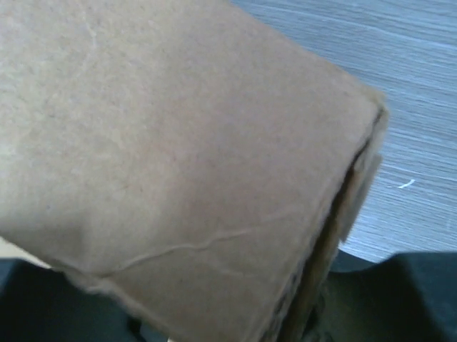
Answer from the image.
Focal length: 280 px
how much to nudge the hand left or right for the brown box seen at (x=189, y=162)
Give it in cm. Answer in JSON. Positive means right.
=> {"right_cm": -0.7}
